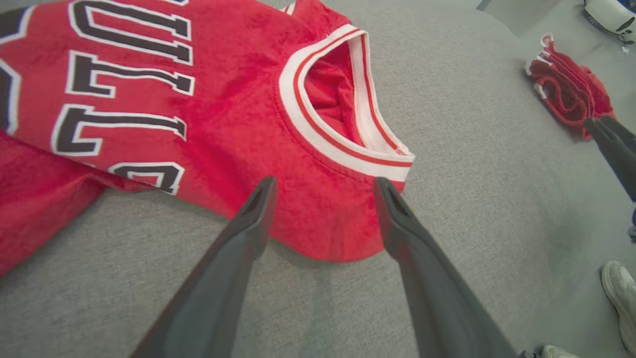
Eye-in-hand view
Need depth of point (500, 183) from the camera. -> 0.259 m, roughly.
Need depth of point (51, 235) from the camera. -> 0.125 m, roughly.
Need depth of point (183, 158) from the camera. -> 0.146 m, roughly.
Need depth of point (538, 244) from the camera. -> 0.239 m, roughly.
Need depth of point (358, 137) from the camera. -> 0.193 m, roughly.
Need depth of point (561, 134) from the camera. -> 0.342 m, roughly.
